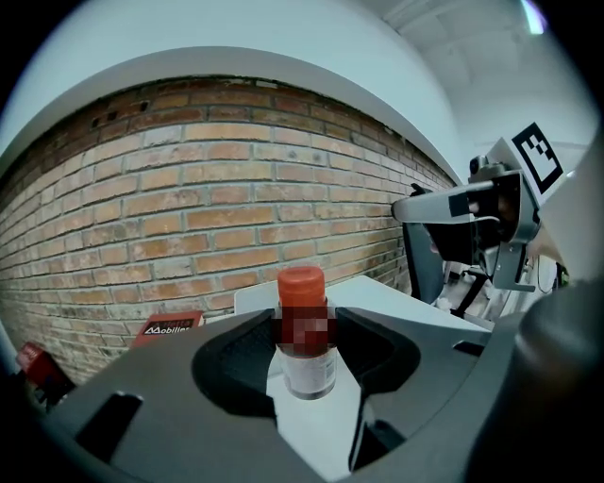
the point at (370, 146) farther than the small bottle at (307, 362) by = 0.422m.
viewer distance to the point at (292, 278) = 0.078m.
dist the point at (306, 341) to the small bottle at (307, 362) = 0.020m.
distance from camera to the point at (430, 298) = 0.461m.
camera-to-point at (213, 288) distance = 0.338m.
